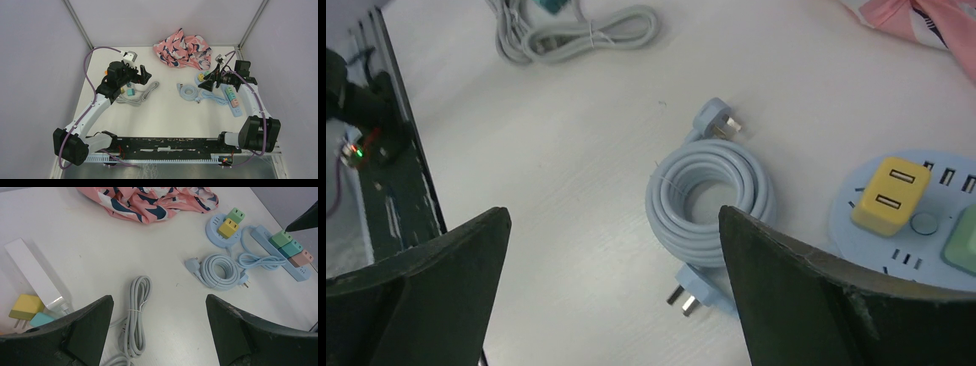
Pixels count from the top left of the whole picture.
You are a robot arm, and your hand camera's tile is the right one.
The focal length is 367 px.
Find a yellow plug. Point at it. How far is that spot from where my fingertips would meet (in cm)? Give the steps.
Where the fingertips would meet: at (611, 213), depth ≈ 15.0 cm
Yellow plug: at (889, 196), depth ≈ 21.7 cm
Ahead = object depth - fingertip depth = 21.7 - 15.0 = 6.7 cm
Right of the fingertips ≈ 16.6 cm
Down from the fingertips ≈ -0.2 cm
Total distance = √(ahead² + right² + down²) = √(6.7² + 16.6² + (-0.2)²) = 17.9 cm
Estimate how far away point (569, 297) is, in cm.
36.2
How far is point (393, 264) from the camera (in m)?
0.089
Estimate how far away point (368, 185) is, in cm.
55.5
